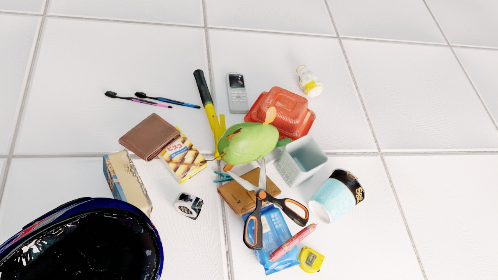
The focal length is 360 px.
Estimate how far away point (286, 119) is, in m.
0.99
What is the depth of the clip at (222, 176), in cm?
93.0
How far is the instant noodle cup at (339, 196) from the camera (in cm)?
91.8
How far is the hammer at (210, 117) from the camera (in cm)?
99.7
